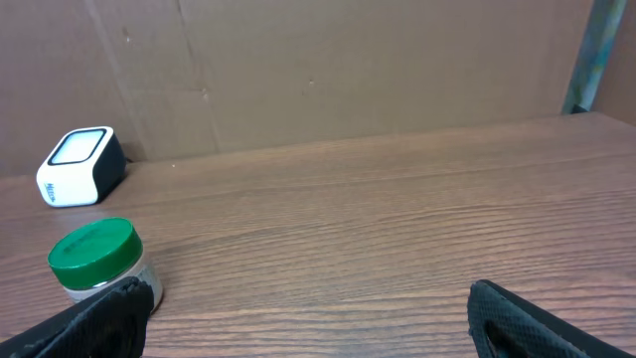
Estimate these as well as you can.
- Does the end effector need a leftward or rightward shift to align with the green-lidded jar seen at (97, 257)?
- Left
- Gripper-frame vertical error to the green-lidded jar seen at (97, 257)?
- 94 mm down
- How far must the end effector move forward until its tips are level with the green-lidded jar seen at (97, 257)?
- 135 mm
